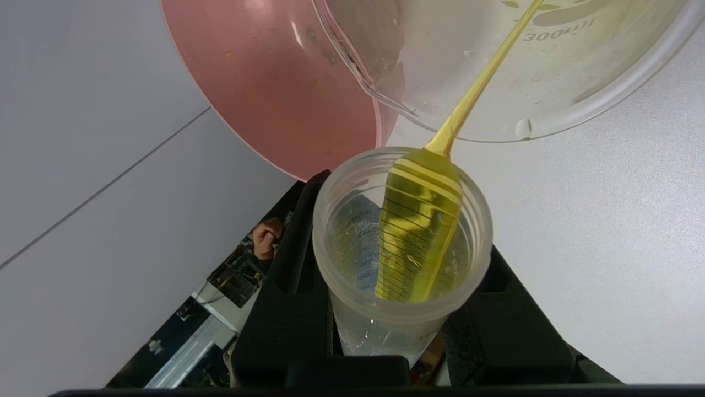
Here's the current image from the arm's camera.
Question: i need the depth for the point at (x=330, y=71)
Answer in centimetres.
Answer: 24.7 centimetres.

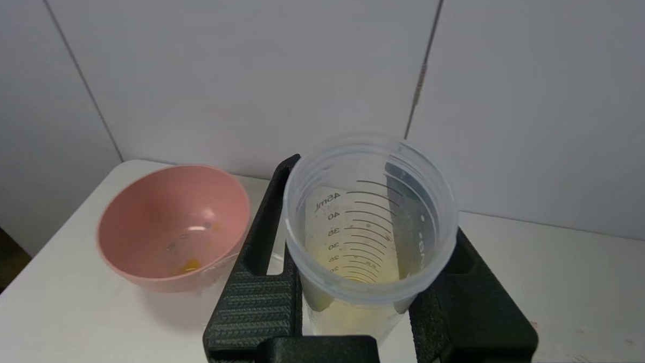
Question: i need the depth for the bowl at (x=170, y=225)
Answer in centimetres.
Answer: 41.1 centimetres.

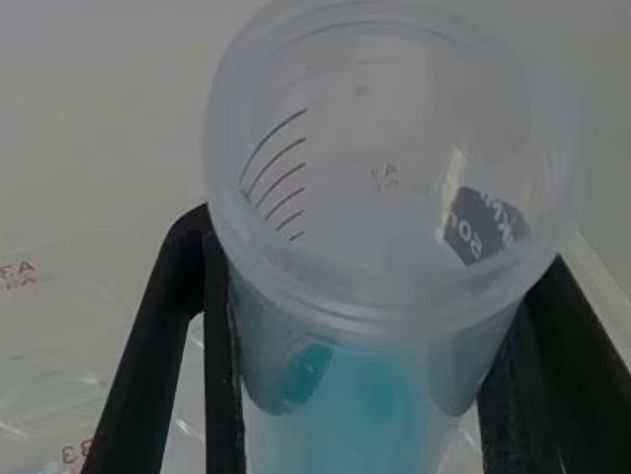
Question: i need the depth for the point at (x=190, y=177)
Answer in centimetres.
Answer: 28.0 centimetres.

